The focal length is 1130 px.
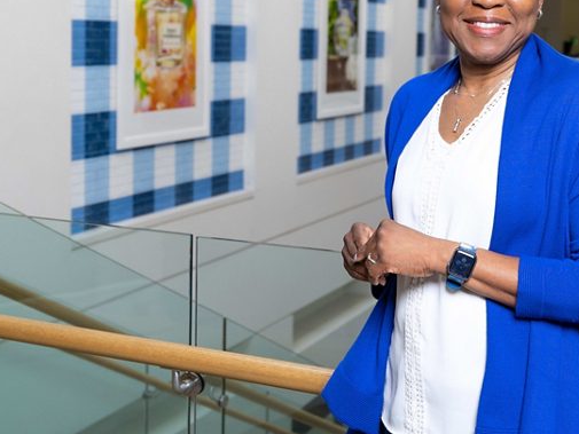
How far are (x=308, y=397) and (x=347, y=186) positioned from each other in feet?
26.9

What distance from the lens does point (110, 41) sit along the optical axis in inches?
279

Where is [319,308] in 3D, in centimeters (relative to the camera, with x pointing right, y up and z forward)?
(7, -23, 283)

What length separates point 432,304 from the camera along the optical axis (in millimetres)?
1522

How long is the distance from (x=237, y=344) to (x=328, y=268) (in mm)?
296

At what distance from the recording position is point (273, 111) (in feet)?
31.3

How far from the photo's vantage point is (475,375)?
1498mm

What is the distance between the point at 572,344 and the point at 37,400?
1773 millimetres

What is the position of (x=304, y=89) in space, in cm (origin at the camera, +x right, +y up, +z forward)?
(13, 116, 1024)

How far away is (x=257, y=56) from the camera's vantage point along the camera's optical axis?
30.1 feet

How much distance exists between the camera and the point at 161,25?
25.2 ft

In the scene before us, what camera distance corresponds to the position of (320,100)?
10538 millimetres

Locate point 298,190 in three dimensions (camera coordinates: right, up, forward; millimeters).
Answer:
(79, 241, 10222)

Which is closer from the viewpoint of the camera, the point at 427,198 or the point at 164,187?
the point at 427,198

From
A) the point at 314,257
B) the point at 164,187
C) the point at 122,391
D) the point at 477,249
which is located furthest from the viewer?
the point at 164,187

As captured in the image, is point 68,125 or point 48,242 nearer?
point 48,242

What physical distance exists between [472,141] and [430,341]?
0.27 m

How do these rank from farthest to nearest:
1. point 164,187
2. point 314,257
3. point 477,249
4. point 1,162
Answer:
point 164,187
point 1,162
point 314,257
point 477,249

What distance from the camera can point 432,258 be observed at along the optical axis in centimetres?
147

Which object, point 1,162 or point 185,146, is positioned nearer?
point 1,162

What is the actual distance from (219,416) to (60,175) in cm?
405

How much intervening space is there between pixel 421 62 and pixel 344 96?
2349 millimetres

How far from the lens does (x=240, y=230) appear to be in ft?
30.0
